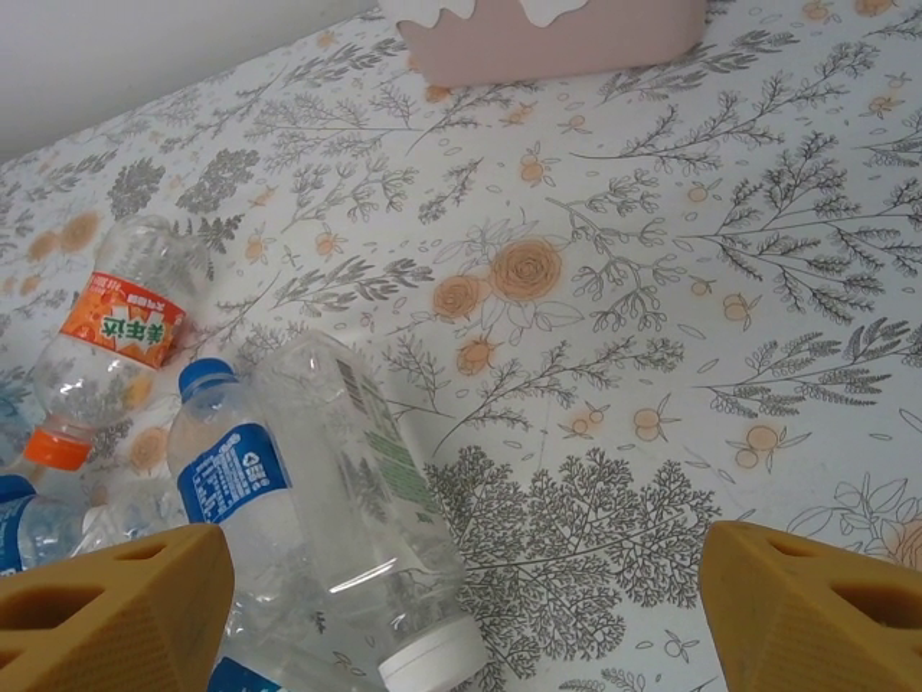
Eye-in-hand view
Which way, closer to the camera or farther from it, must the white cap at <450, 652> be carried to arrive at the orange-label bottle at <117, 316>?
Farther.

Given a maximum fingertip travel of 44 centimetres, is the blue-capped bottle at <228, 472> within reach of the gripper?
Yes.

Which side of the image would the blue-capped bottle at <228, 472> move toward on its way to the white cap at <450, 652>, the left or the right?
Right.

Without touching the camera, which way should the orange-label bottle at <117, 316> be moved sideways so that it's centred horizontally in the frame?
Right.

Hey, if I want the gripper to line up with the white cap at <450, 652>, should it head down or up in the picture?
Down.

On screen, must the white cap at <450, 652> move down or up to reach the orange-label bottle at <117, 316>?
Up.

